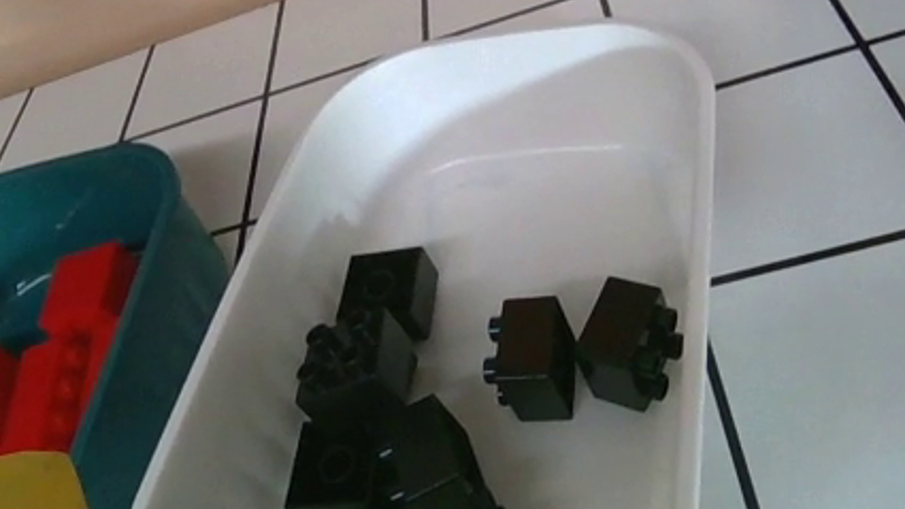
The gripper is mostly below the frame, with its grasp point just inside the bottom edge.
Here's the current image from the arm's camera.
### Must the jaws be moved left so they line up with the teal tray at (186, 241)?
yes

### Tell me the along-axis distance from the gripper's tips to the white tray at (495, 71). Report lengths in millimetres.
265 millimetres forward.

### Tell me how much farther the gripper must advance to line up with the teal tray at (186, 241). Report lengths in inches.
About 9.0 inches along the axis.

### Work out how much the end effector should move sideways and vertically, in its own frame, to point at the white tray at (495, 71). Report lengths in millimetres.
Go 6 millimetres right and 42 millimetres down.

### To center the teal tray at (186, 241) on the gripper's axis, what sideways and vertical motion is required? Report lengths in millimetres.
The gripper should go 120 millimetres left and 103 millimetres down.

